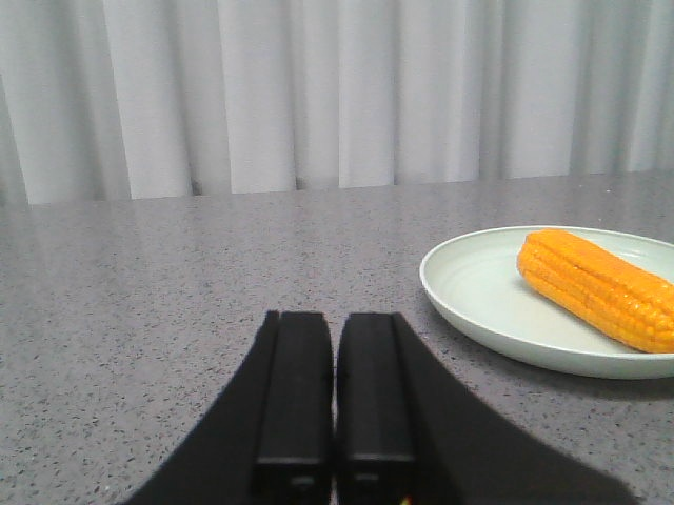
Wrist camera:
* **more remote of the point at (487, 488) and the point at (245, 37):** The point at (245, 37)
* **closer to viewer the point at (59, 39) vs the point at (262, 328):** The point at (262, 328)
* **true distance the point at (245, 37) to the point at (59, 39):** 234 mm
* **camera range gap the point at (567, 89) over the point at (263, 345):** 578 mm
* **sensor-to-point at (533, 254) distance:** 352 mm
